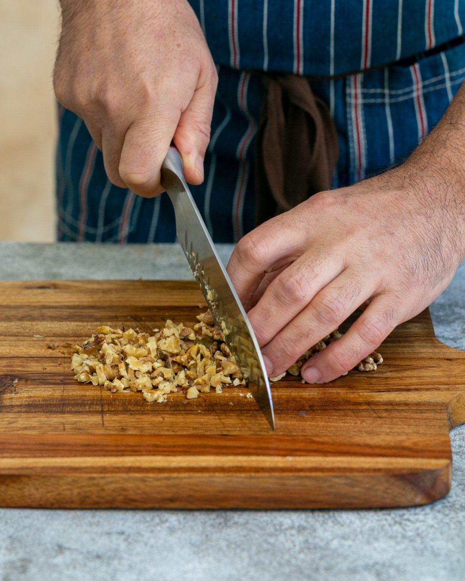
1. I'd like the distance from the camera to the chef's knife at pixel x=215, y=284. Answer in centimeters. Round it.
Somewhere near 55 centimeters.
